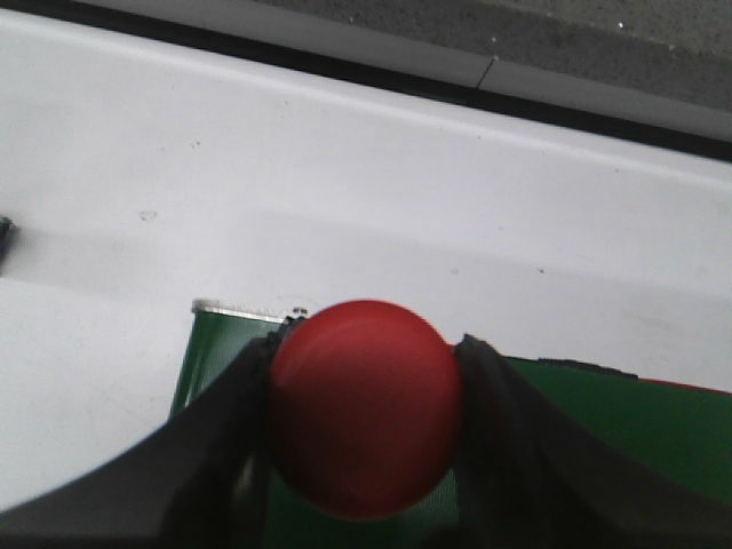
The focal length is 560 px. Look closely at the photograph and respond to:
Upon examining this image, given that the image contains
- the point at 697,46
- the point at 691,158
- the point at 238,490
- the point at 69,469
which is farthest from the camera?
the point at 691,158

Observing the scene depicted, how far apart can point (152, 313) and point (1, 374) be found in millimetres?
74

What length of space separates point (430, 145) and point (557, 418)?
0.297 metres

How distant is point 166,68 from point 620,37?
0.262 m

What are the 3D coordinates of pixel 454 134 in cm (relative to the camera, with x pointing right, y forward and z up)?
(5.7, 37.0, 7.7)

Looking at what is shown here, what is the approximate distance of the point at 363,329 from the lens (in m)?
0.106

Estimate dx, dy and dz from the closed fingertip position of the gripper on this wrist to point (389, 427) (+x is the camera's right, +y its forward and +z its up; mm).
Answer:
(4, -14, 1)

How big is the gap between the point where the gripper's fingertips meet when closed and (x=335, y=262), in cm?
21.5

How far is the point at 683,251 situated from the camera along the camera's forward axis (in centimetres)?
36.7

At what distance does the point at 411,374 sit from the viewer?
103 millimetres

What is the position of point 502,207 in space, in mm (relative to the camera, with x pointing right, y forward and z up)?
(86, 358, 28)

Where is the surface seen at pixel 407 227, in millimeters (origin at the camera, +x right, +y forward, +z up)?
(25, 343, 15)

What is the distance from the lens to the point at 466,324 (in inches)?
12.99

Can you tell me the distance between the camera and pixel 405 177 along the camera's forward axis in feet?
1.160

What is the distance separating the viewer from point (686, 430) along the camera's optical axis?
0.841 ft

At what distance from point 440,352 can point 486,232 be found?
0.829ft

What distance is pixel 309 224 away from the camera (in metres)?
0.334

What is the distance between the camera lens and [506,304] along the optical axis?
0.338 m

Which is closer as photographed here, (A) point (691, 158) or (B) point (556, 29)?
(B) point (556, 29)

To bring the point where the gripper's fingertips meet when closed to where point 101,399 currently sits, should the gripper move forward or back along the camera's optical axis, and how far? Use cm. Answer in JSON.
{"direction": "forward", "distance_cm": 16.9}

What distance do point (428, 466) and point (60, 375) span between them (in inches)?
9.73

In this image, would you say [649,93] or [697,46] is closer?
[697,46]

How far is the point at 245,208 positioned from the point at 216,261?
3.6cm

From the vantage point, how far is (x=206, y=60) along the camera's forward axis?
358 millimetres

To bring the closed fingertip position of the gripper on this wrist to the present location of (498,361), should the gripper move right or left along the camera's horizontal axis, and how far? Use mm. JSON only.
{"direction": "right", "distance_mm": 24}

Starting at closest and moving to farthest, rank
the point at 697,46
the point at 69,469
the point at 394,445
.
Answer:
the point at 394,445, the point at 69,469, the point at 697,46

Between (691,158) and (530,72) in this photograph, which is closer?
(530,72)
